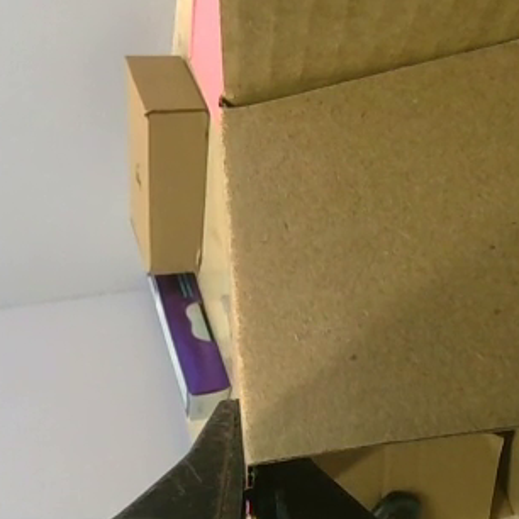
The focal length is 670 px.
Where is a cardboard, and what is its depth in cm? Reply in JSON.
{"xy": [168, 114], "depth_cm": 53.5}
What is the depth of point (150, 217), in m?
0.606
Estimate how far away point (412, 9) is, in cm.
8.9
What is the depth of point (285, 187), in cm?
10.2
